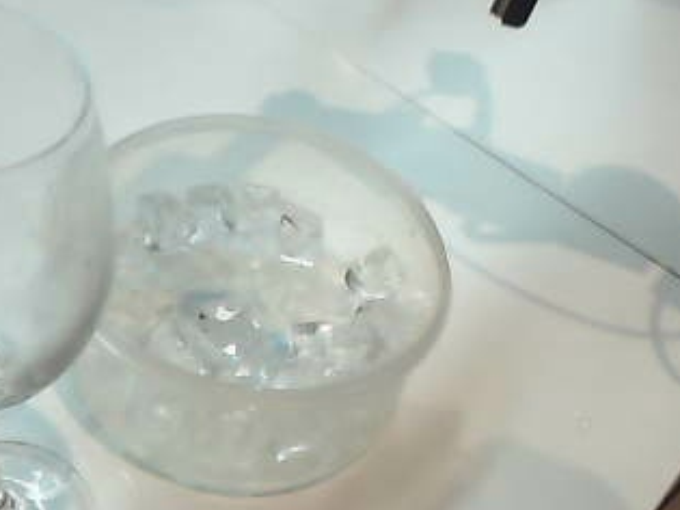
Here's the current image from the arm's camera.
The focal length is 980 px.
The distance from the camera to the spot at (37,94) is 9.8 in.
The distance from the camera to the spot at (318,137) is 17.2 in.
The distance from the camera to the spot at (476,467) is 16.5 in.
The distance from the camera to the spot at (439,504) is 15.8 in.
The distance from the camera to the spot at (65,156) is 8.6 in.
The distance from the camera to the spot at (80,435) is 15.4 in.
